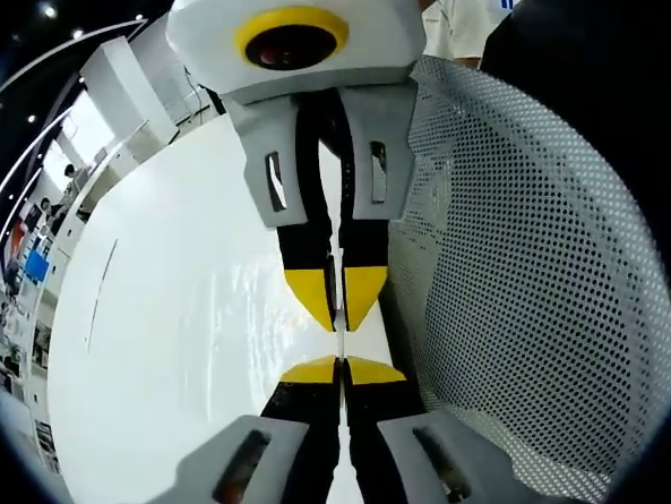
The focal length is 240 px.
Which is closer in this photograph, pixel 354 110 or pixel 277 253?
pixel 354 110

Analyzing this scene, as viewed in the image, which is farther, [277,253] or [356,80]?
[277,253]

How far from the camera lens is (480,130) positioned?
12.4 centimetres

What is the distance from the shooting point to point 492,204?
0.410 ft

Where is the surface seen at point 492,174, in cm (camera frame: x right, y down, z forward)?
(9.9, -4.8, 12.2)

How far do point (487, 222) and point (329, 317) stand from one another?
113 mm

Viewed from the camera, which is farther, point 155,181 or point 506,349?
point 155,181

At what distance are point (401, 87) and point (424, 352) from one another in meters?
0.184

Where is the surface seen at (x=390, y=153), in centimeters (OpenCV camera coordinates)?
(2.3, -4.0, 9.0)

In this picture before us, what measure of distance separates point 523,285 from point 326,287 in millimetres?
113

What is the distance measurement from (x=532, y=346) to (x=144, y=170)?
1.040m

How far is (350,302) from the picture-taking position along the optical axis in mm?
122

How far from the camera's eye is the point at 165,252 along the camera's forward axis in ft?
1.054

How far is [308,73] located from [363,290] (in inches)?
3.86

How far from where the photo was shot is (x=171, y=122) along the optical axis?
3336 mm

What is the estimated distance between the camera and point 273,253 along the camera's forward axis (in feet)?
0.860

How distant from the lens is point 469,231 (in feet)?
0.476

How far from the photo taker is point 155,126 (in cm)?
292.0

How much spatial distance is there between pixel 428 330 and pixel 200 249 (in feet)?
0.975

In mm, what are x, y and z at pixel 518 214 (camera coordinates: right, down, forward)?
(106, -21, 107)

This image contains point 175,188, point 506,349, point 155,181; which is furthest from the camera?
point 155,181

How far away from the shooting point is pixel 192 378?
0.199 m

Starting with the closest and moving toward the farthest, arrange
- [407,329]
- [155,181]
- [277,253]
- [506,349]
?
[506,349] < [407,329] < [277,253] < [155,181]
